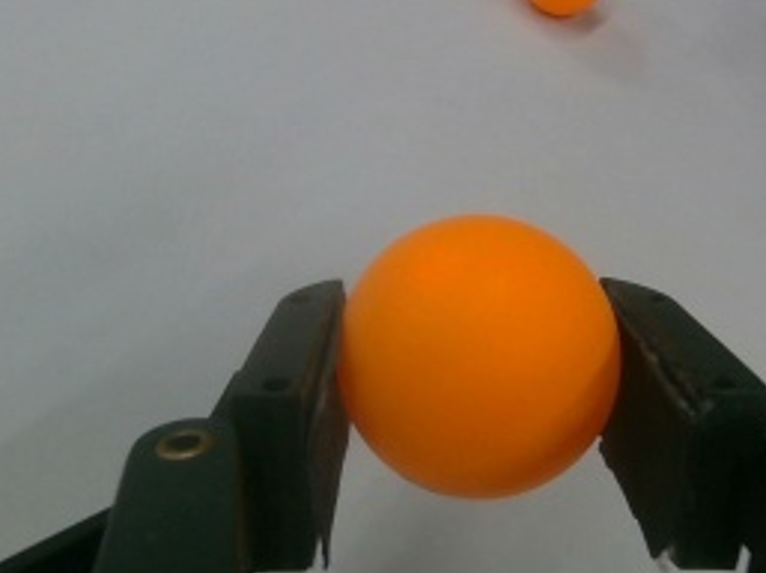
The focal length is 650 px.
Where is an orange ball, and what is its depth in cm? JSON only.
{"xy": [481, 329], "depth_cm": 6.9}
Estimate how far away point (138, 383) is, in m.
0.163
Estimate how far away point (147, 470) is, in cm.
6.5
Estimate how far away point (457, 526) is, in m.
0.158
